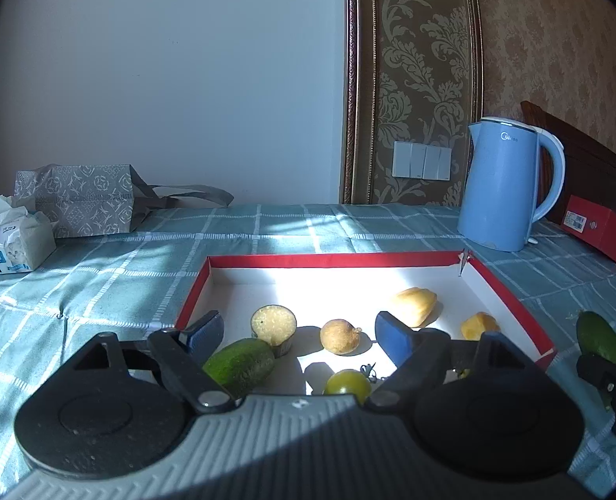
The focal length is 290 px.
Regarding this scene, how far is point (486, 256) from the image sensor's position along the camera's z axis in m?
0.419

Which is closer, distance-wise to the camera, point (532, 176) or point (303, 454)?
point (303, 454)

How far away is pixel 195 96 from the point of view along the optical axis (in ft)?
1.979

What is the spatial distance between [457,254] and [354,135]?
40.4 centimetres

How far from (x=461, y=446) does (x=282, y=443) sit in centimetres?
3.6

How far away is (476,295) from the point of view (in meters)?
0.306

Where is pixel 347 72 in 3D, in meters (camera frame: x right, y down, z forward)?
(0.092, -0.399, 0.568)

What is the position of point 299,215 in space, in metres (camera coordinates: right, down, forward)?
(-0.016, -0.065, 0.548)

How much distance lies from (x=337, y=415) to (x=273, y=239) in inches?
15.67

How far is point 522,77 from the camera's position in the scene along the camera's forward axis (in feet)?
2.172

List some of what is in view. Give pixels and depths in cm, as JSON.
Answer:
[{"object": "red tray", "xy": [328, 259], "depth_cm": 32.5}, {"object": "blue kettle", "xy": [505, 187], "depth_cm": 41.7}, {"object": "checked counter", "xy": [113, 277], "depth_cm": 31.5}, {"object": "patterned bag", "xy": [77, 199], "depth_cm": 39.4}]

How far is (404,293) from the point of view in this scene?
275mm

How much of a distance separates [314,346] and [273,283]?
10.1 cm

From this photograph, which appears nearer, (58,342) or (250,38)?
(58,342)

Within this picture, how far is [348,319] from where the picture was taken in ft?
0.890

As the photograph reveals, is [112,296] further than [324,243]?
No

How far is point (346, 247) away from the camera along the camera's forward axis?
430 mm

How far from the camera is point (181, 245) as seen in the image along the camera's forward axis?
410mm
